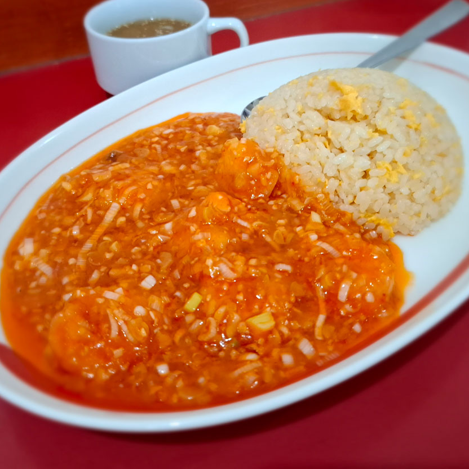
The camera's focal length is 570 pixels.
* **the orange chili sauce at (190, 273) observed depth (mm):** 241
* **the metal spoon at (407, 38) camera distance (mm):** 334
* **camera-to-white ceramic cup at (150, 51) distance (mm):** 308
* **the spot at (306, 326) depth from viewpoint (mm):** 226
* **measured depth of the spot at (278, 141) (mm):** 291
